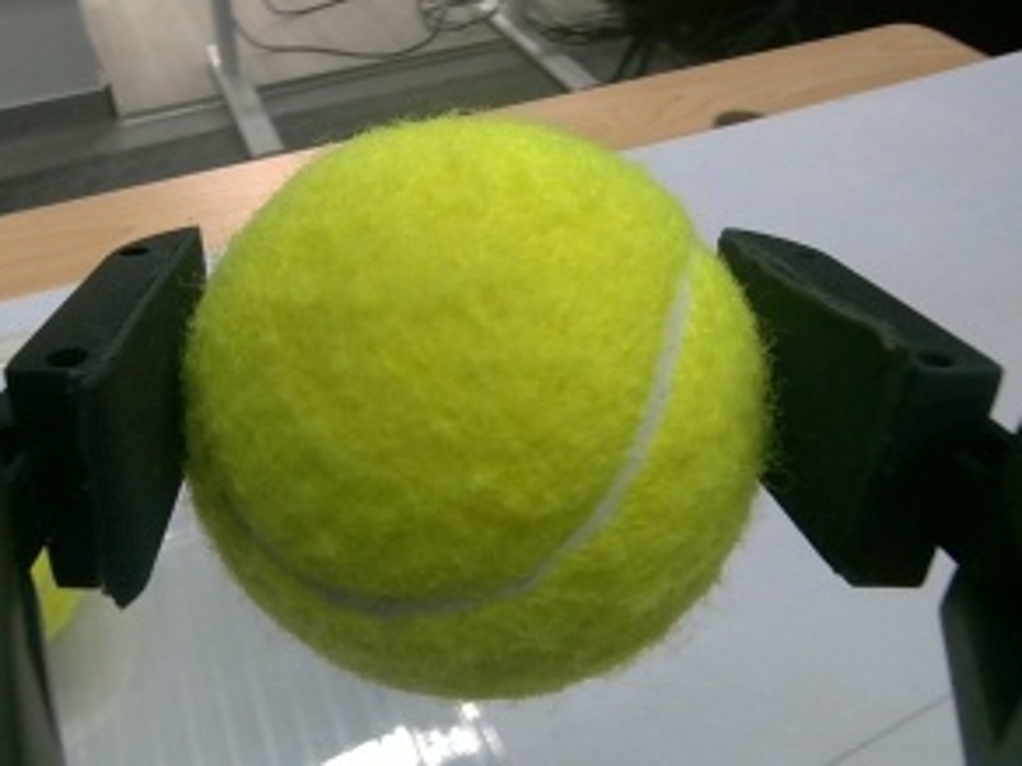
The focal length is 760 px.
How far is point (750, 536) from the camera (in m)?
0.276
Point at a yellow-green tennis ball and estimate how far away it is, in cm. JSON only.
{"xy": [474, 369], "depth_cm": 7.4}
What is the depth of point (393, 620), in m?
0.080
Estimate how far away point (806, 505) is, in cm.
9.1
